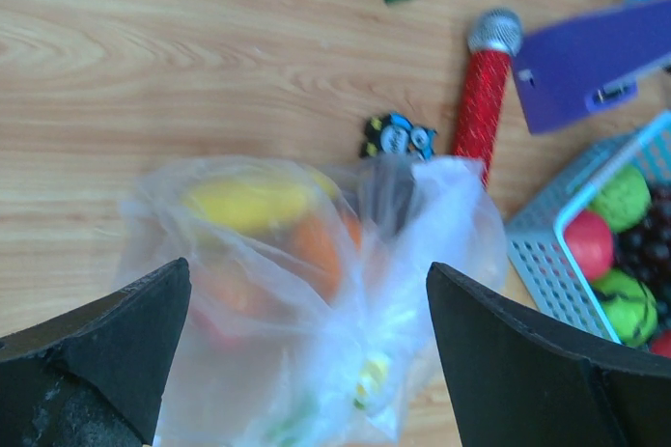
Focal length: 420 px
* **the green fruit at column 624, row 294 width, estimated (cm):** 4.7
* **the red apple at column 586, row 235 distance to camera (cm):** 38.1
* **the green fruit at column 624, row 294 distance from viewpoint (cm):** 38.8
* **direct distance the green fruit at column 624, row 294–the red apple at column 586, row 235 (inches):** 2.8
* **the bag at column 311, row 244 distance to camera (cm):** 25.7
